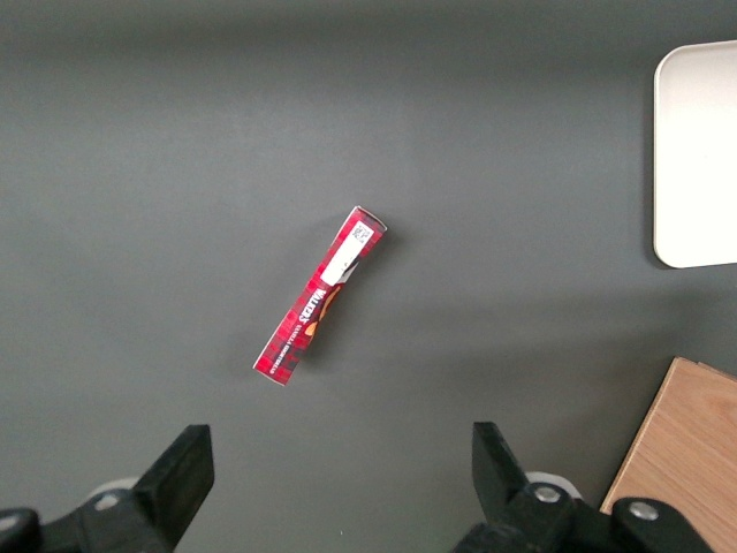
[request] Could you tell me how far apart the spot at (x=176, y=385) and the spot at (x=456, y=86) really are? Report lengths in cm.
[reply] 51.4 centimeters
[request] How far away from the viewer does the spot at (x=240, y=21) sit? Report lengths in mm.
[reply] 513 millimeters
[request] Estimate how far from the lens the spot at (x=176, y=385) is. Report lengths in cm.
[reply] 58.5 centimeters
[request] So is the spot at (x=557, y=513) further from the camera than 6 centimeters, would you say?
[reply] Yes
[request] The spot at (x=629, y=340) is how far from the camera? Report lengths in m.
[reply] 0.581 meters
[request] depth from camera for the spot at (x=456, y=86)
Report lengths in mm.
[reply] 525 millimeters
